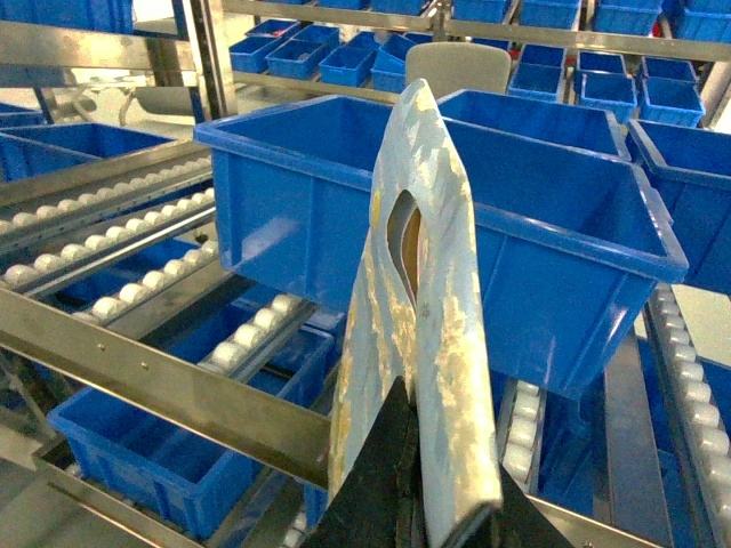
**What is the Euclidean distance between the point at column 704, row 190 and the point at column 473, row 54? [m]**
1.280 m.

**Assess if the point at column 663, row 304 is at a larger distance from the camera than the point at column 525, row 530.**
Yes.

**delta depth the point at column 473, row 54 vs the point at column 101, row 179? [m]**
0.812 m.

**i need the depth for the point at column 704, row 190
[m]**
0.661 m.

